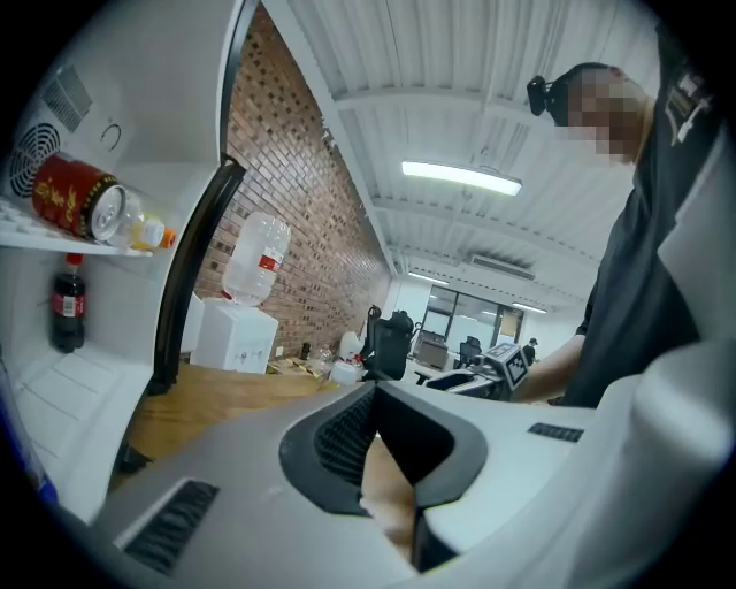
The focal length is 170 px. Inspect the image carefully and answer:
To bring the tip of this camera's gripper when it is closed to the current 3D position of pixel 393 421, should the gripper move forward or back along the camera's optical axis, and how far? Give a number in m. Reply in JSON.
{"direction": "back", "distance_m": 0.029}

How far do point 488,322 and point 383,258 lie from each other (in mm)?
3373

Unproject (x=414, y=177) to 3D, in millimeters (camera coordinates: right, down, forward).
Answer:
(628, -1636, 2148)

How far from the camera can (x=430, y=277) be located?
14.473 feet

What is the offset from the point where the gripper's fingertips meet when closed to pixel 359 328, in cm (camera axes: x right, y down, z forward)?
(-24.8, 73.7, 371.7)

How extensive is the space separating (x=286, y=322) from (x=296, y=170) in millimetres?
1370

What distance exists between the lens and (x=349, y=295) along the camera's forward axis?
2.842 metres

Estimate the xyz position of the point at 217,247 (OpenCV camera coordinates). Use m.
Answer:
(-0.906, -0.271, 0.821)

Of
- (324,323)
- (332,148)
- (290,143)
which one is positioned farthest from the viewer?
(324,323)

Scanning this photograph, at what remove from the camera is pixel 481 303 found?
4.304 meters

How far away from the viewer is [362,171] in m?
2.220

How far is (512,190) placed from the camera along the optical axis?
4.069 feet

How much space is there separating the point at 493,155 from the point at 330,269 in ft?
7.548

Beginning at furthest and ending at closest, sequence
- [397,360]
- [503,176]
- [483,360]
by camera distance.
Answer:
[397,360] → [503,176] → [483,360]

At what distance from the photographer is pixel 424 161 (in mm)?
1432

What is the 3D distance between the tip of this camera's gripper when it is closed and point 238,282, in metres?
0.869

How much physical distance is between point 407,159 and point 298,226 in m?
1.278

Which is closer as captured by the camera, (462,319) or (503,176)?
(503,176)

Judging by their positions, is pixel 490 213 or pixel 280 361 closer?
pixel 280 361

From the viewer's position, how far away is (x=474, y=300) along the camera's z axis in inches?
170.73

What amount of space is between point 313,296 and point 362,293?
162.0cm

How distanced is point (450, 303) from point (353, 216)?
342.0cm

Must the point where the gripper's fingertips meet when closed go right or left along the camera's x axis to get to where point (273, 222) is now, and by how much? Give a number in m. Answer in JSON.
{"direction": "left", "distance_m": 0.489}

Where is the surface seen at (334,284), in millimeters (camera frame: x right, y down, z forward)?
(-484, -115, 2298)

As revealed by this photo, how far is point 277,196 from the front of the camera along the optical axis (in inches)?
43.61

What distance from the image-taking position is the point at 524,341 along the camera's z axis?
156.69 inches
